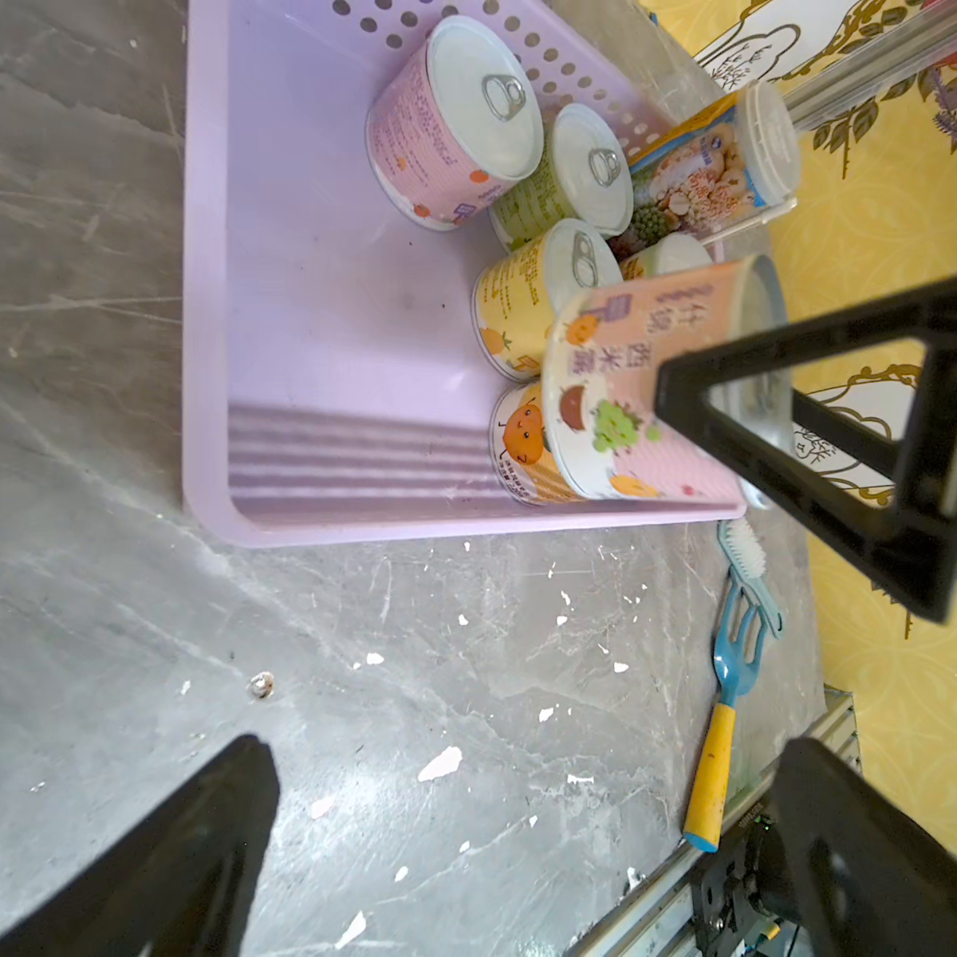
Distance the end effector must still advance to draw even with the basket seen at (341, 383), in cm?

19.1 cm

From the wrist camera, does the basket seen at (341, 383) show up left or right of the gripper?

Left

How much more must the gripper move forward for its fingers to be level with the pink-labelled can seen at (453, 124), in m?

0.237 m

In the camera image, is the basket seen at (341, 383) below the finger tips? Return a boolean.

False

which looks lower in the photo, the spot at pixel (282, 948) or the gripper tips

The spot at pixel (282, 948)

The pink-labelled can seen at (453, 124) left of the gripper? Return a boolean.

True

